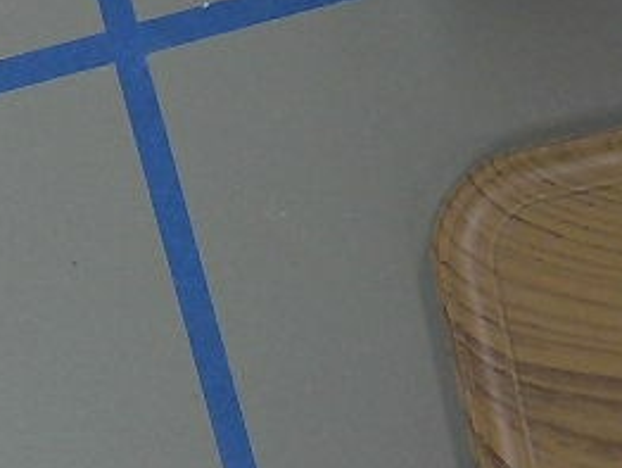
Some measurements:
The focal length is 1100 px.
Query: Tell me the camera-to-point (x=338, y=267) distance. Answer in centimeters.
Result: 34.8 centimetres
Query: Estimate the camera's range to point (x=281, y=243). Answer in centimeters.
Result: 34.5 centimetres
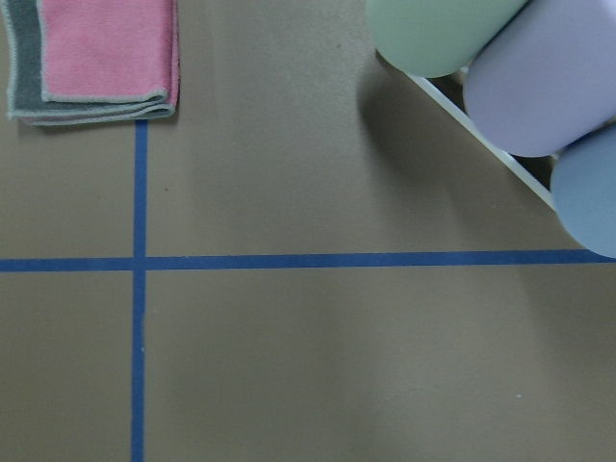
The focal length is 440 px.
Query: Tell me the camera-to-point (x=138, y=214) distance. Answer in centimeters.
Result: 34.3 centimetres
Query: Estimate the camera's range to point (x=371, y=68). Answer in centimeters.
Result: 33.8 centimetres
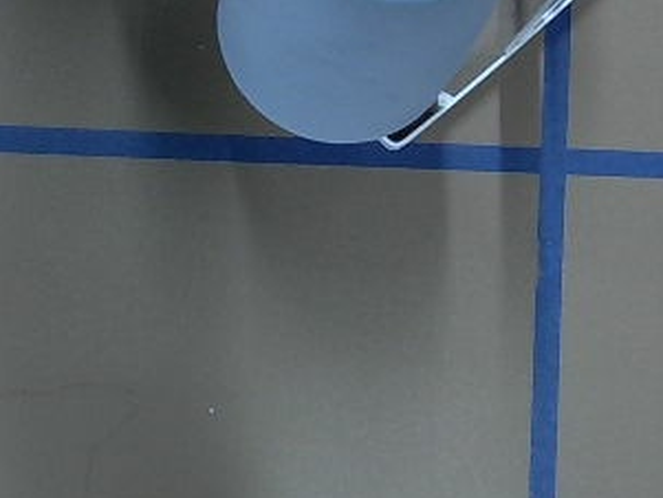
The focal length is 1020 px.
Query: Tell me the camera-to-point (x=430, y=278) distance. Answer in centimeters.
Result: 38.0 centimetres
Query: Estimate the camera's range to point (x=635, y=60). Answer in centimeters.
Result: 37.9 centimetres
